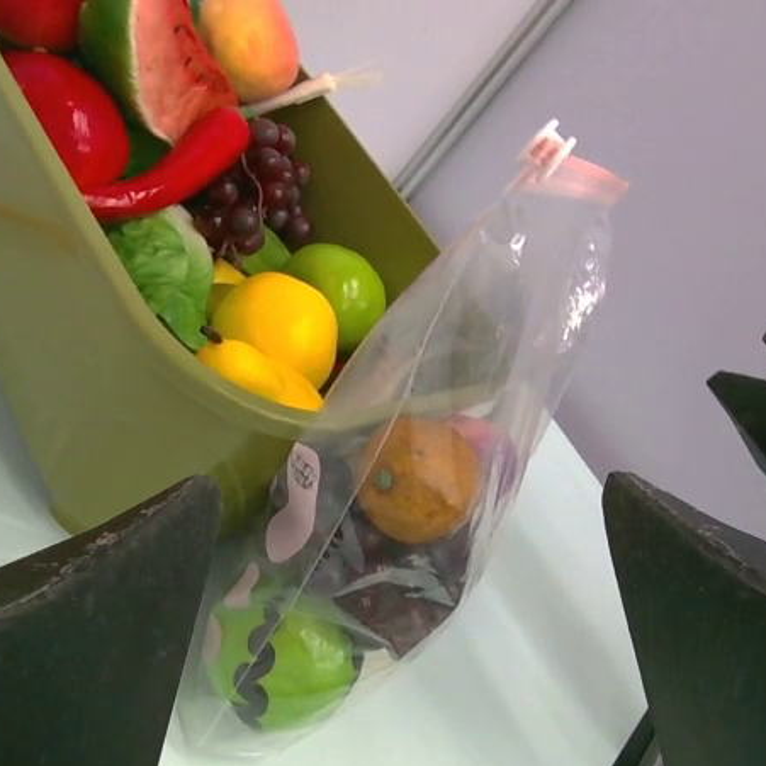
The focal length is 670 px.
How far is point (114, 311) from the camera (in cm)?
25.6
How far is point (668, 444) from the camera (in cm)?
80.2
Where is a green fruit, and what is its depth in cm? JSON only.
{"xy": [287, 680], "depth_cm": 30.7}
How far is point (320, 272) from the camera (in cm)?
44.8
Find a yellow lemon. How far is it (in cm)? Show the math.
Pixel: (272, 313)
Edge pixels: (229, 291), (335, 349)
Span in pixels = √((335 − 229)² + (349 − 291)²) = 121 px
Actual span ≈ 7.0 cm
Depth = focal length × actual span ÷ span in pixels = 670 × 7.0 ÷ 121 = 38.8 cm
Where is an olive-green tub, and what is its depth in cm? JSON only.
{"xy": [123, 415], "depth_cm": 28.4}
